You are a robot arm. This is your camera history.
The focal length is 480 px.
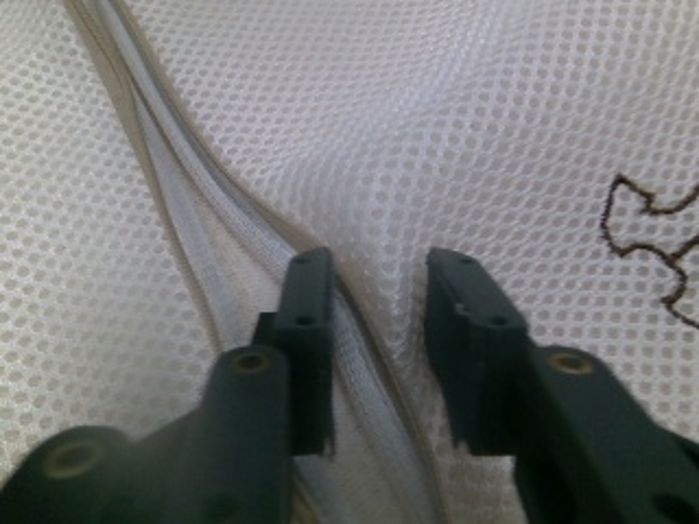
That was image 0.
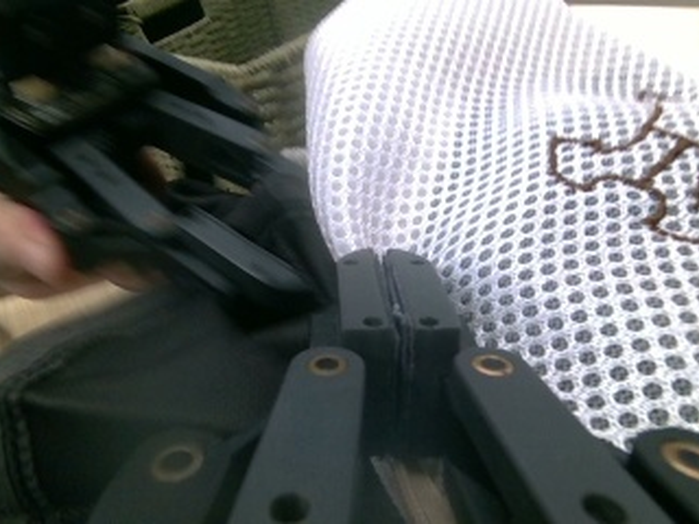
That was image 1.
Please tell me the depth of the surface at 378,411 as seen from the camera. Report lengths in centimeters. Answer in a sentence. The camera sees the surface at 378,411 at a depth of 8.1 cm.
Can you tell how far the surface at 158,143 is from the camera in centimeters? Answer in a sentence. In camera coordinates, the surface at 158,143 has a depth of 16.9 cm.
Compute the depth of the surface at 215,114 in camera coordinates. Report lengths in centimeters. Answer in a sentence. The camera is separated from the surface at 215,114 by 16.8 cm.
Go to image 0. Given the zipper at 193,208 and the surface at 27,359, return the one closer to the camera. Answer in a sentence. Of the zipper at 193,208 and the surface at 27,359, the shallower in depth is the surface at 27,359.
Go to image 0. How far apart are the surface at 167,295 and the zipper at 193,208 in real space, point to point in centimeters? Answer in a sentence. A string stretched from the surface at 167,295 to the zipper at 193,208 would measure 2.6 cm.
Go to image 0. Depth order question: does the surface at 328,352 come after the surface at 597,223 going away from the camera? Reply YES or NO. NO
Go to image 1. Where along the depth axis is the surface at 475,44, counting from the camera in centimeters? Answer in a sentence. The surface at 475,44 sits 16.5 cm from the camera.
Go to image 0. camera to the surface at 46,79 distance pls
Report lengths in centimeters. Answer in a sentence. Seen from the camera, the surface at 46,79 lies at a depth of 13.2 cm.
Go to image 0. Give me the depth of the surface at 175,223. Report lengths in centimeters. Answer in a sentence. The range from the camera to the surface at 175,223 is 11.4 cm.
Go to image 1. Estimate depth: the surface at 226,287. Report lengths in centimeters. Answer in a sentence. The surface at 226,287 has a depth from the camera of 14.4 cm.
